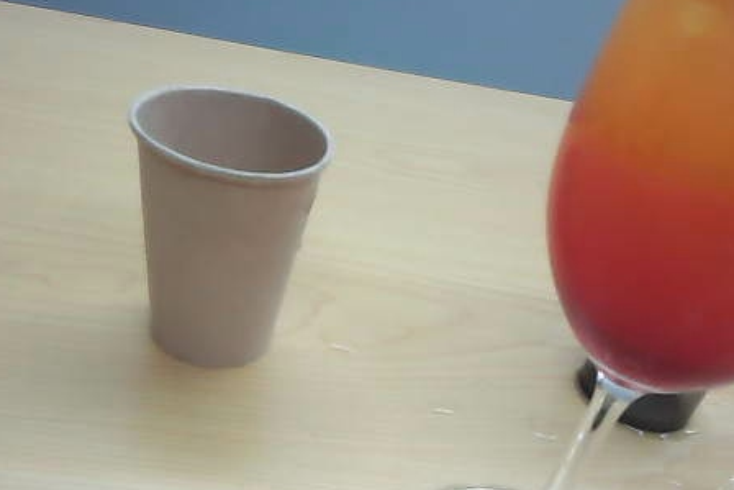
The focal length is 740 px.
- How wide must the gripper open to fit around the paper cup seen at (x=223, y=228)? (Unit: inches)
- About 2.4 inches across.
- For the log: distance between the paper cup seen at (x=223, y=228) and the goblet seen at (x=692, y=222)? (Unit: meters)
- Looks like 0.157 meters.
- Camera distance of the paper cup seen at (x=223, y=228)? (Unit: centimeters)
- Depth: 25.9 centimeters.
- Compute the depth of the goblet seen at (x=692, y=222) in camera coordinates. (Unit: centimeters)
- Depth: 14.1 centimeters.
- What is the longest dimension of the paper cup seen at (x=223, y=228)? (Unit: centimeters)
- close to 11.1 centimeters
